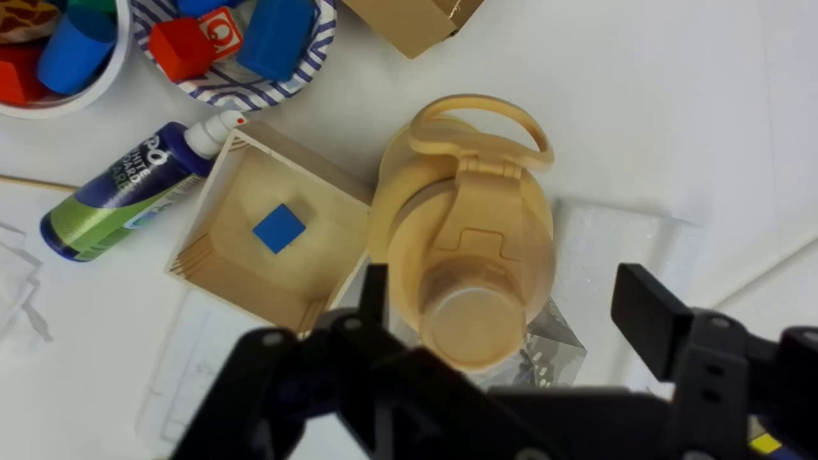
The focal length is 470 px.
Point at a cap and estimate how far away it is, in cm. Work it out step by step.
Location: (206, 135)
Edge pixels: (193, 150), (233, 110)
Size in the image = √((233 - 193)² + (150 - 110)²) = 57 px
Real size ≈ 4.3 cm
Distance from the camera = focal length × real size / size in the image = 470 × 4.3 / 57 = 35.5 cm
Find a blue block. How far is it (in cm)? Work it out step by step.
Location: (279, 229)
Edge pixels: (264, 242), (293, 215)
Size in the image = √((293 - 264)² + (242 - 215)²) = 40 px
Real size ≈ 3.4 cm
Distance from the camera = focal length × real size / size in the image = 470 × 3.4 / 40 = 40.0 cm
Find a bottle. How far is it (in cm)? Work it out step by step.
Location: (160, 170)
Edge pixels: (52, 249), (240, 113)
Size in the image = √((240 - 52)² + (249 - 113)²) = 232 px
Real size ≈ 18.4 cm
Distance from the camera = focal length × real size / size in the image = 470 × 18.4 / 232 = 37.3 cm
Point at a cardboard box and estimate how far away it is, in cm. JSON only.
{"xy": [416, 23], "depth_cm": 32.5}
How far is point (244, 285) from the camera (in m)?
0.395
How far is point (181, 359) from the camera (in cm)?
44.6
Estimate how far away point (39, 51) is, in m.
0.319
